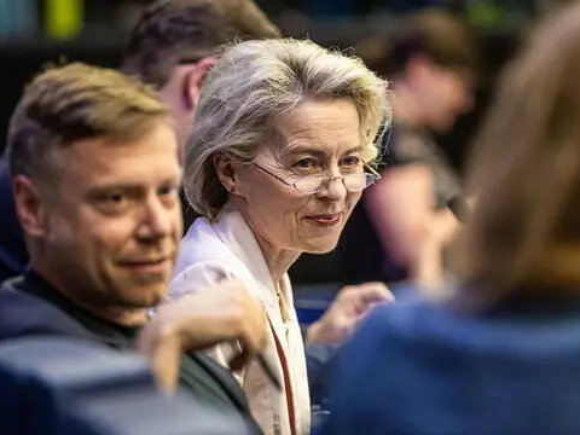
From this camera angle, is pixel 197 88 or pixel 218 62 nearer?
pixel 218 62

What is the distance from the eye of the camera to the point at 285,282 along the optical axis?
3.45 metres

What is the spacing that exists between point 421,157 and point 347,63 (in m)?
3.28

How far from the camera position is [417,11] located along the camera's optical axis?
9.46 meters

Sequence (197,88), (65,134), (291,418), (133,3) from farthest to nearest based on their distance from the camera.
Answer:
(133,3) → (197,88) → (291,418) → (65,134)

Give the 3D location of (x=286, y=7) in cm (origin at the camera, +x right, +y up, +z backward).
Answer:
(-1, 83, -984)

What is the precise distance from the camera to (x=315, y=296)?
5.01 m

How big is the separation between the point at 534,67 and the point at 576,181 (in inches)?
4.3

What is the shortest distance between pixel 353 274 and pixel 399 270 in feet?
0.40

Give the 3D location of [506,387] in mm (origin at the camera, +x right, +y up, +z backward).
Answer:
(161, -126, -1845)

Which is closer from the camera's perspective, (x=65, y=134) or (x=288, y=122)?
(x=65, y=134)

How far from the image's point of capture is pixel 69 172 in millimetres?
2572

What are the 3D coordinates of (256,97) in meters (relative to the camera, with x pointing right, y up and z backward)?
(-0.04, 0.16, -3.33)

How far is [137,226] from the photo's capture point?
260 centimetres

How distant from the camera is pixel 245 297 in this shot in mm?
2528

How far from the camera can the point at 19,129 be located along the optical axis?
8.69 ft

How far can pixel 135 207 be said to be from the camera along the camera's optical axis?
261 cm

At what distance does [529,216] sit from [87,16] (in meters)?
8.33

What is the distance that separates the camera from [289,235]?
3.39 meters

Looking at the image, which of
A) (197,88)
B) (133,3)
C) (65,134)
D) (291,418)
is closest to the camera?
(65,134)

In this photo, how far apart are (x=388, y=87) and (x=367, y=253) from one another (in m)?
2.64

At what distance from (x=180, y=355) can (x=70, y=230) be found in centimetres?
19

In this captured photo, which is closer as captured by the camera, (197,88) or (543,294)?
(543,294)
